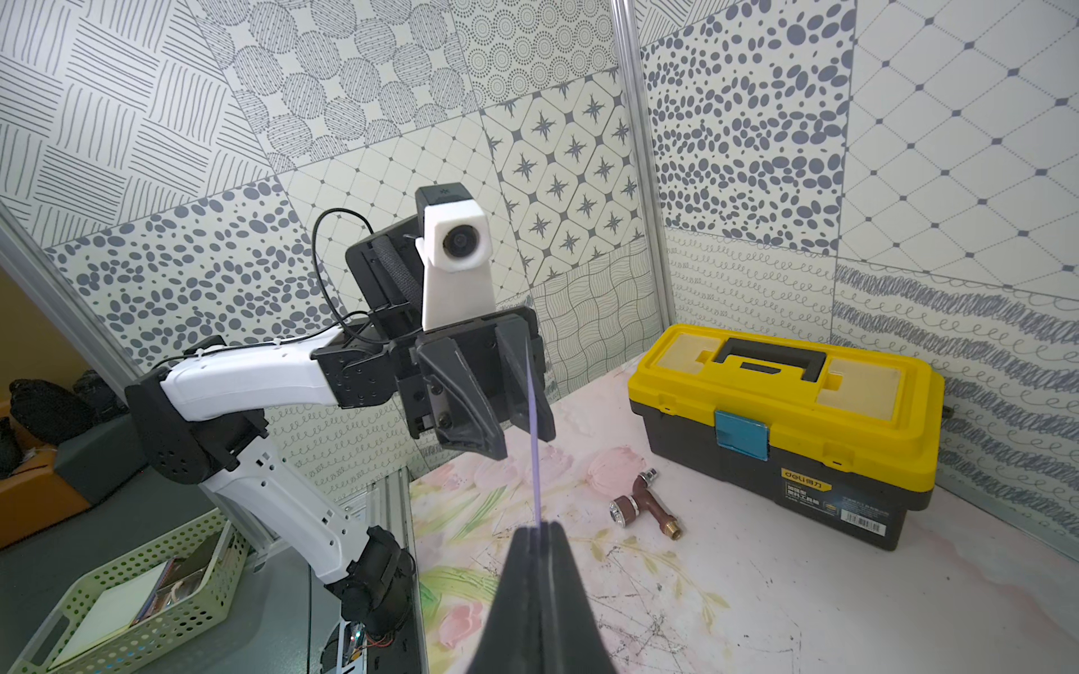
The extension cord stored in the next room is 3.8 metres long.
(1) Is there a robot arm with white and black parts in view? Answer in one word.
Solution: Yes
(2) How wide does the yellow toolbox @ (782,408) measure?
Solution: Approximately 222 mm.
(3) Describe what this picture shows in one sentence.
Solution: A white and black robot arm reaches over a floral-patterned table holding a yellow and black toolbox and a small metal fitting, with patterned panels behind.
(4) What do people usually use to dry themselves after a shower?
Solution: A towel
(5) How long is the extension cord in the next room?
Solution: The extension cord is 3.8 metres long.
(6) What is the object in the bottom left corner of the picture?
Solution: A light green plastic basket
